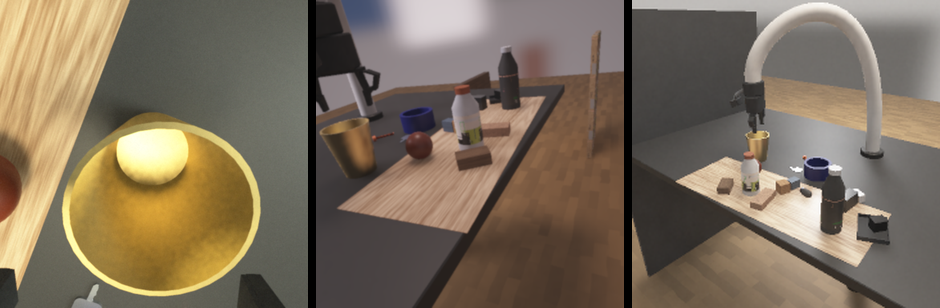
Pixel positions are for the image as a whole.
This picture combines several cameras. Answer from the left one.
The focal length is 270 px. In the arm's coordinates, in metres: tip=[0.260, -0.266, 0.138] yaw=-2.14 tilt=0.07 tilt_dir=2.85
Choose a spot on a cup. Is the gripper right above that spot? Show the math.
Cup: at (161, 207)
Spot straight below the gripper: (134, 163)
Gap right in the picture ≈ 0.020 m
Gap up in the picture ≈ -0.022 m
Picture right, in the arm's axes = (cos(yaw), sin(yaw)) = (cos(-2.14), sin(-2.14)) = (-0.539, -0.842)
Picture up, in the arm's axes = (-sin(yaw), cos(yaw)) = (0.842, -0.539)
Move = gap right · picture right + gap up · picture up = 0.020 · (-0.539, -0.842) + (-0.022) · (0.842, -0.539) = (-0.029, -0.005) m
New position = tip + move = (0.260, -0.266) + (-0.029, -0.005) = (0.231, -0.271) m
Length of the move = √((-0.029)² + (-0.005)²) = 0.029 m
Lined up (within 0.02 m)? 0.029 ≥ 0.02, so no
